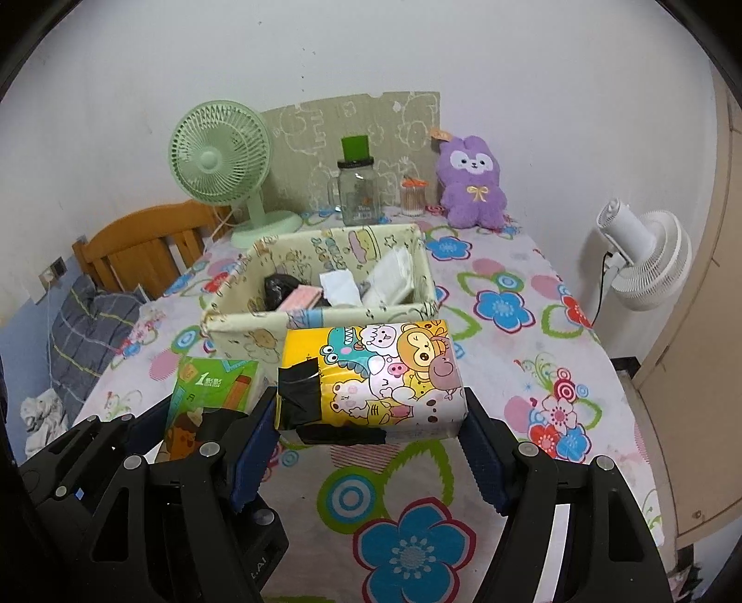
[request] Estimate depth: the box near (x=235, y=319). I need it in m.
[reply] I'd say 0.206 m.
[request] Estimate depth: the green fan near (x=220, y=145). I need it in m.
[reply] I'd say 0.376 m.
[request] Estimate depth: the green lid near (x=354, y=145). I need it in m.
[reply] I'd say 0.461 m.
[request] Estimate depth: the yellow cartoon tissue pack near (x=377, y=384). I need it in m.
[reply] I'd say 0.107 m.
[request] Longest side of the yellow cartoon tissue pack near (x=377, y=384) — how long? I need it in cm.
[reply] It measures roughly 7.1 cm.
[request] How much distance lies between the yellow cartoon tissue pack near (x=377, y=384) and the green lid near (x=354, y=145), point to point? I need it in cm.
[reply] They're about 49.5 cm apart.
